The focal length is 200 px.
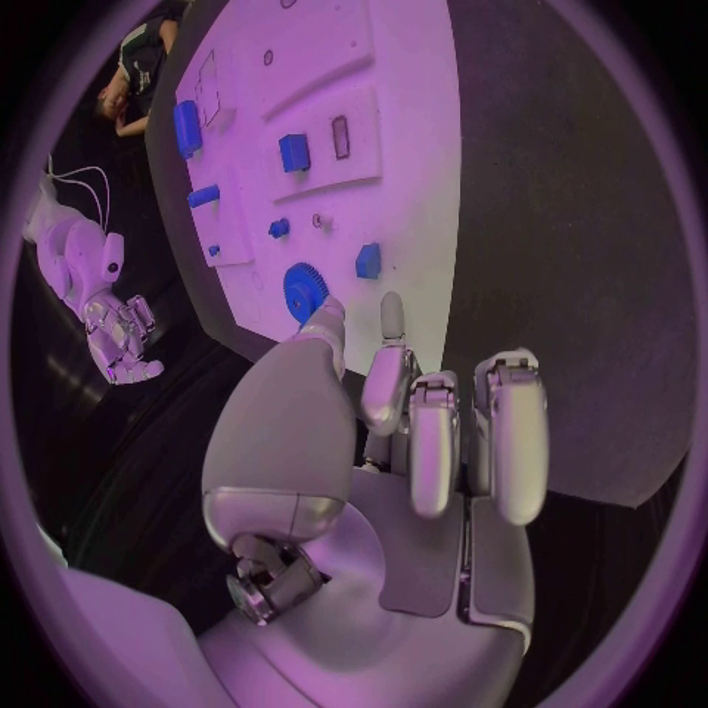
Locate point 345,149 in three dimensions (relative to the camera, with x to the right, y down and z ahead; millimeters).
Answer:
(-8, -114, 112)

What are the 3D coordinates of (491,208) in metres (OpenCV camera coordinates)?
(0.084, -0.074, 0.096)

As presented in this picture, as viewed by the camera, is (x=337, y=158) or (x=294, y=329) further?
(x=294, y=329)

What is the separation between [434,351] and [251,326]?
1.010ft

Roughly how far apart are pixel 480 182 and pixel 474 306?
71 millimetres

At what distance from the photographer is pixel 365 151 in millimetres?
108

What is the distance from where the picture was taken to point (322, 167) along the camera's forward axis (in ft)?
0.413

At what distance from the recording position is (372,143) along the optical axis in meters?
0.104

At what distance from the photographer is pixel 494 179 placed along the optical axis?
8.7 centimetres

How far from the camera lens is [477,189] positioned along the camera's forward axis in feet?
0.313

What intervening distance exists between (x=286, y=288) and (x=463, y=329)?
176mm

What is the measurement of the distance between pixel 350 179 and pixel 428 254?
0.233 feet

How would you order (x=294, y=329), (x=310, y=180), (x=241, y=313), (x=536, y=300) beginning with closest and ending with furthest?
(x=536, y=300)
(x=310, y=180)
(x=294, y=329)
(x=241, y=313)

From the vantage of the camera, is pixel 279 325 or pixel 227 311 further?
pixel 227 311

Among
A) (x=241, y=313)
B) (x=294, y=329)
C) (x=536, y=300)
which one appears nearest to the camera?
(x=536, y=300)

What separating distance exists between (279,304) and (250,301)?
0.079m

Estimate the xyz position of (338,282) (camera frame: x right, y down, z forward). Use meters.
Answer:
(-0.018, -0.055, 0.185)

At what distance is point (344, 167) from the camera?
119 millimetres

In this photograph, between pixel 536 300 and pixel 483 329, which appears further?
pixel 483 329

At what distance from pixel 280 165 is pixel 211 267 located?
285 mm

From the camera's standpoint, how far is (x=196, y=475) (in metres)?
0.522

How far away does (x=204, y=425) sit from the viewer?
0.655 meters

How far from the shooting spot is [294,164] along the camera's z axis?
0.385 feet
